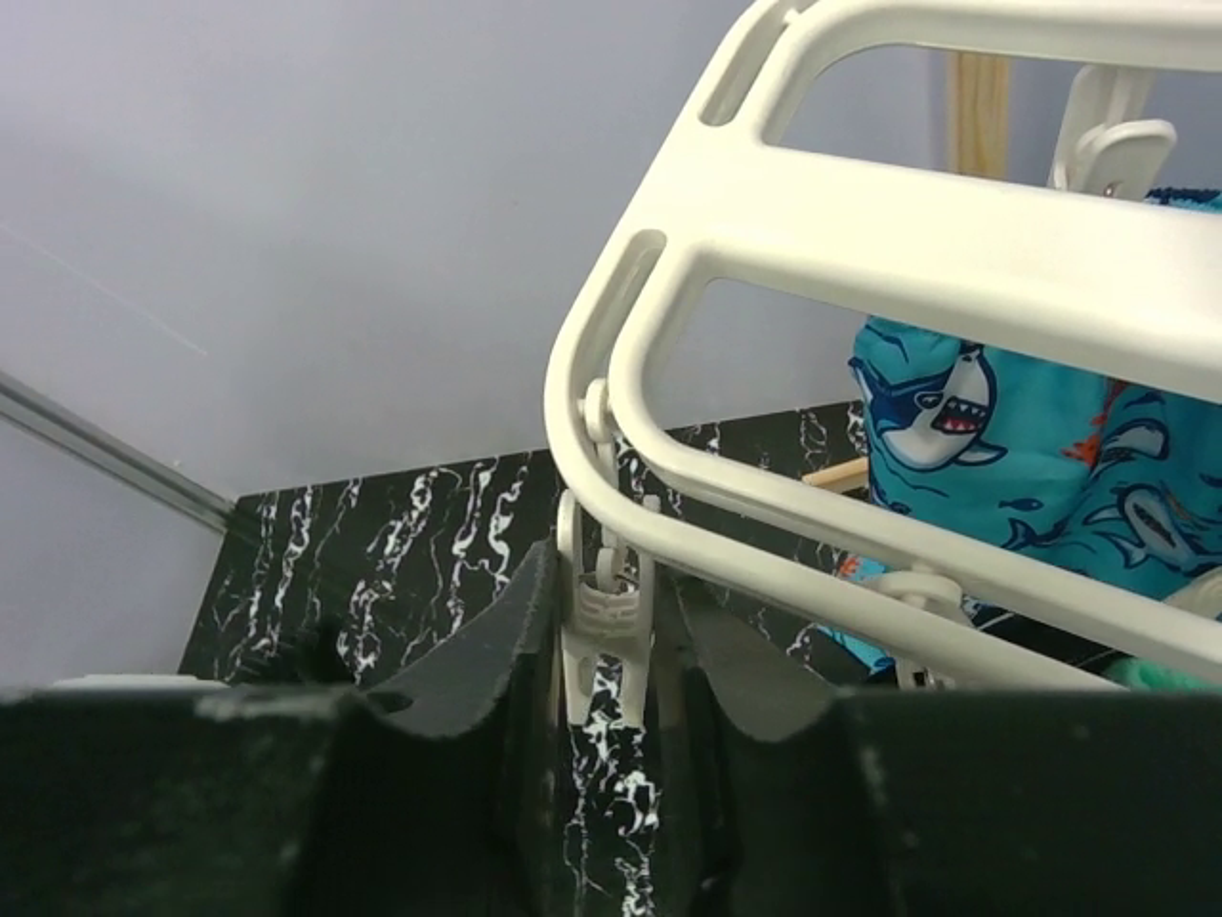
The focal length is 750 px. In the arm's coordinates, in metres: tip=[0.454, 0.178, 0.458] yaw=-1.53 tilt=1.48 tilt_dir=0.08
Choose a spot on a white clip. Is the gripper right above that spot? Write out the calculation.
White clip: at (1110, 153)
Spot straight below the gripper: (868, 850)
Gap right in the image: about 0.113 m
Gap up in the image: about 0.072 m
Image right, in the arm's axes = (cos(yaw), sin(yaw)) = (cos(-1.53), sin(-1.53)) = (0.041, -0.999)
Image up, in the arm's axes = (-sin(yaw), cos(yaw)) = (0.999, 0.041)
Move = gap right * image right + gap up * image up = 0.113 * (0.041, -0.999) + 0.072 * (0.999, 0.041) = (0.077, -0.110) m
Target = tip + move = (0.454, 0.178) + (0.077, -0.110) = (0.531, 0.068) m
Length of the move = sqrt(0.077^2 + (-0.110)^2) = 0.134 m
Lined up (within 0.02 m)? 0.134 >= 0.02, so no
